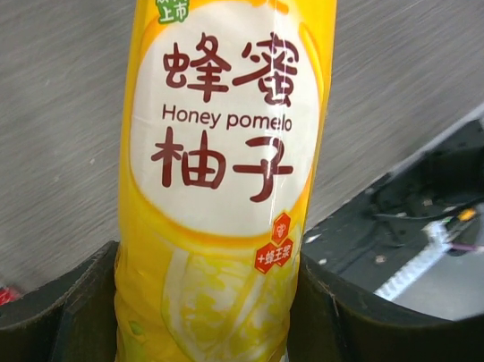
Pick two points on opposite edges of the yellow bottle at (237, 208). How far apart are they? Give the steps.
Physical size ≈ 5.0 cm
Endpoints: (119, 199), (305, 214)
Size in pixels = √((305 - 119)² + (214 - 199)²) = 187 px
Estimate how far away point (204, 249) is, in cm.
8.7
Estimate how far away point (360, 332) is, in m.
0.068
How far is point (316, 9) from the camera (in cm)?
8.3
